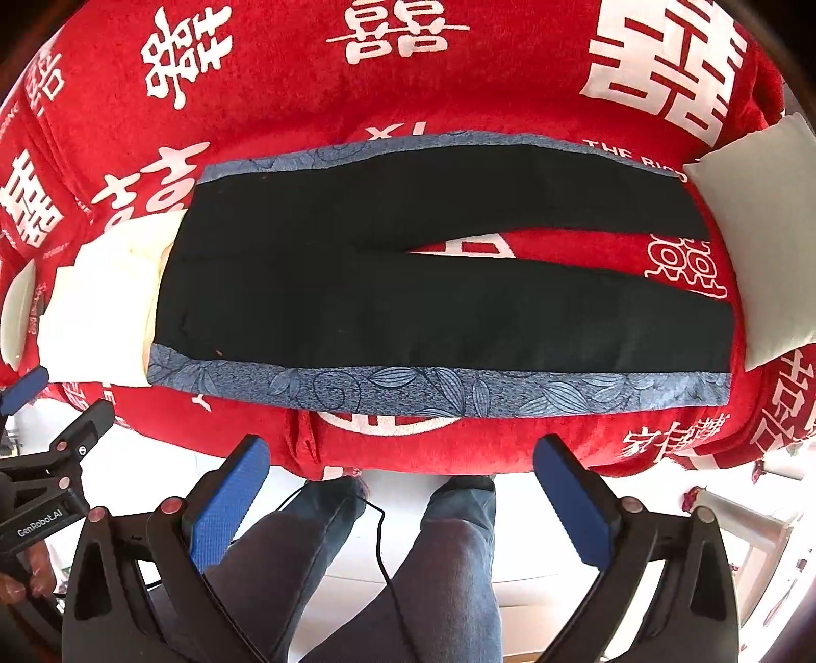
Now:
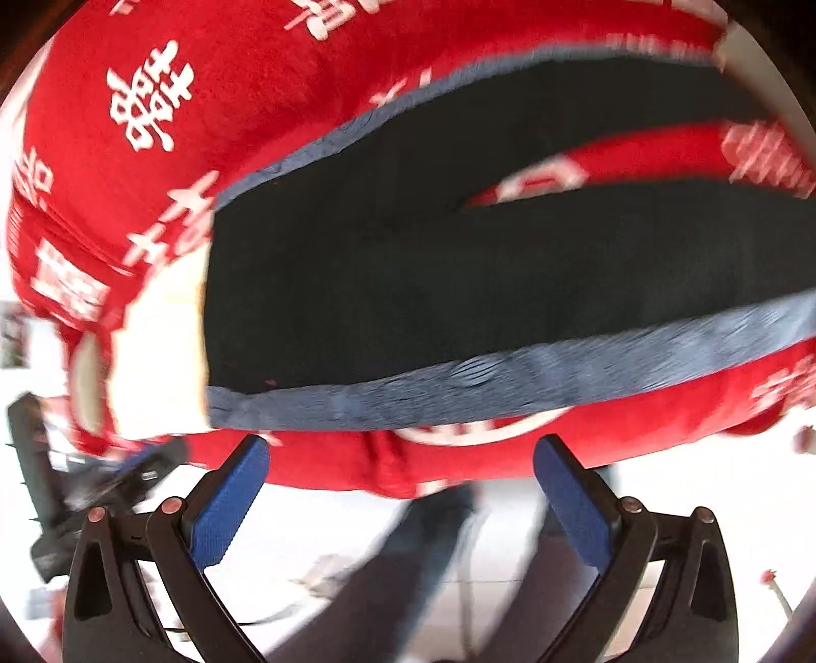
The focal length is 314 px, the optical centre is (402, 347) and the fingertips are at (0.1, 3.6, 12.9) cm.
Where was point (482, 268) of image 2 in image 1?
[419, 301]
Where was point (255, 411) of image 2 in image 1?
[198, 375]
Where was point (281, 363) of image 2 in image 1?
[234, 338]
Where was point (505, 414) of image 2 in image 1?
[410, 414]
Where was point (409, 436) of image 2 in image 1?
[328, 419]
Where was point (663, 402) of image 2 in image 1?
[537, 430]
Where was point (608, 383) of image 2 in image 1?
[496, 405]
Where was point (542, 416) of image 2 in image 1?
[437, 421]
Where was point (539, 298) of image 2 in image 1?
[456, 333]
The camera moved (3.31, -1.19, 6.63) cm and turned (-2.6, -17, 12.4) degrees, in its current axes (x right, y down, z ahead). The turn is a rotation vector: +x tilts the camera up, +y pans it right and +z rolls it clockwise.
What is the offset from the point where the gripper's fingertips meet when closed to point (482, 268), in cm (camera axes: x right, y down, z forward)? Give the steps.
In image 1: (419, 301)
Lens distortion: too large to triangulate
Estimated depth ≈ 22.1 cm
Right of the camera ≈ 5.9 cm
Down from the camera ≈ -5.9 cm
Offset = (right, down, depth) - fingertips = (5.9, -5.9, 22.1) - (0.1, 3.6, 12.9) = (5.8, -9.5, 9.2) cm
Between the fingers? no
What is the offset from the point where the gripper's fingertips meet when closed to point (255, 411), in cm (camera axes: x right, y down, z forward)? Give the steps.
In image 1: (198, 375)
Lens distortion: too large to triangulate
Estimated depth ≈ 32.4 cm
Right of the camera ≈ -16.8 cm
Down from the camera ≈ 7.3 cm
Offset = (right, down, depth) - fingertips = (-16.8, 7.3, 32.4) - (0.1, 3.6, 12.9) = (-16.9, 3.7, 19.5) cm
Between the fingers? no
